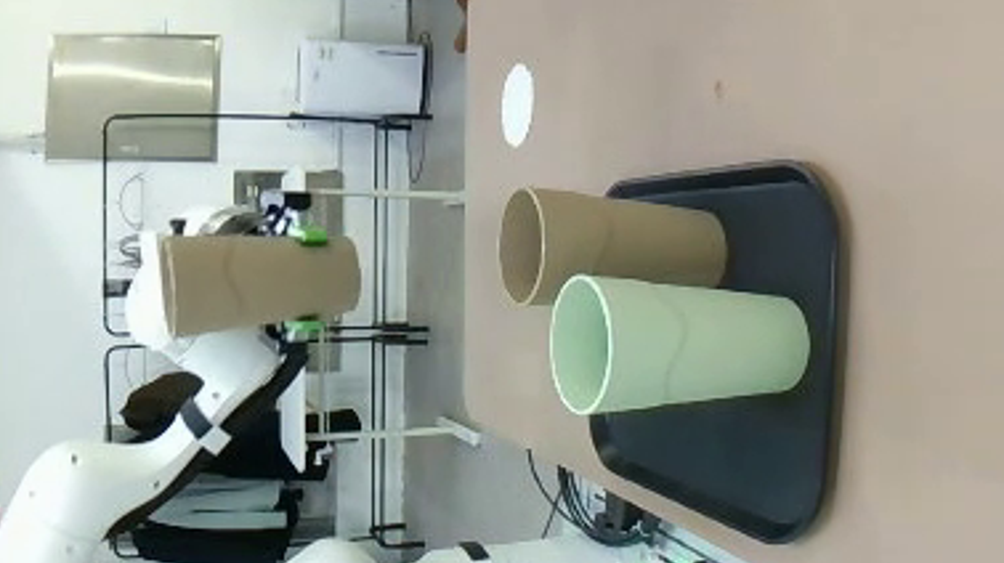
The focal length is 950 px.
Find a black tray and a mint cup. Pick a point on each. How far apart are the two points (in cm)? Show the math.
Black tray: at (745, 460), depth ≈ 68.0 cm
Mint cup: at (633, 343), depth ≈ 54.9 cm
Offset in the image plane ≈ 14.0 cm
Depth offset = 68.0 - 54.9 = 13.1 cm
Distance = sqrt(offset in the image plane^2 + depth offset^2) = sqrt(14.0^2 + 13.1^2) = 19.2 cm
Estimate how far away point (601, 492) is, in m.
1.162
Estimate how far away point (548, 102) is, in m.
0.985
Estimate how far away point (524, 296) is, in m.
0.702
